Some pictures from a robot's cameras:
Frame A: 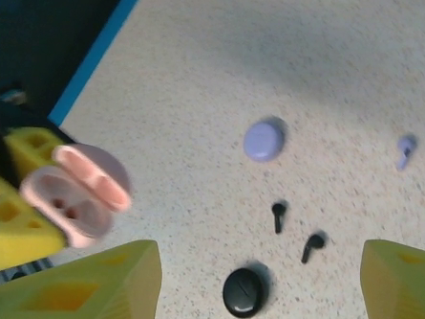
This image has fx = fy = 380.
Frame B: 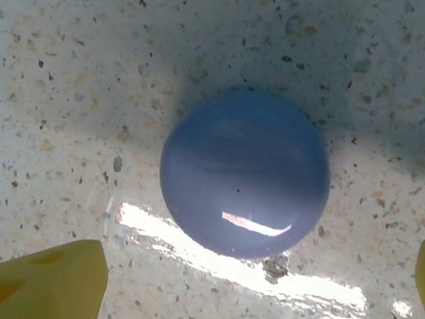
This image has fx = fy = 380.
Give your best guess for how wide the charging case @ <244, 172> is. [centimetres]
Close to 4.8 cm.

